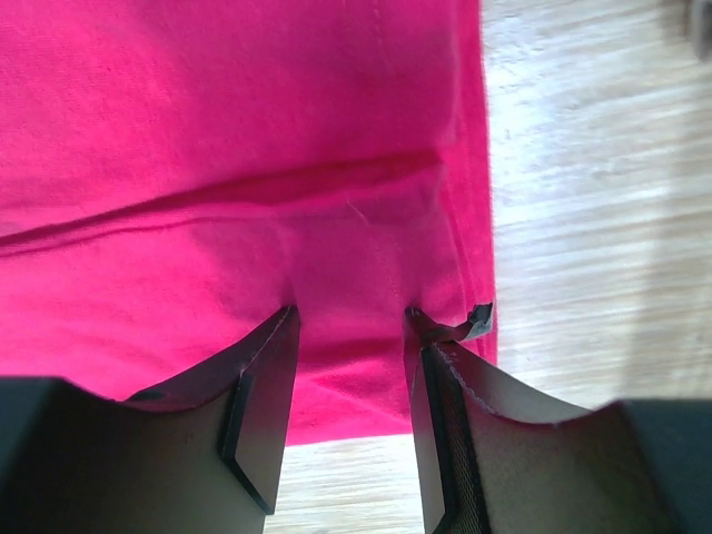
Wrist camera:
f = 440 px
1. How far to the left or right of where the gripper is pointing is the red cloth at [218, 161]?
Left by 36 millimeters
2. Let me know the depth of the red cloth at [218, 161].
122 millimeters
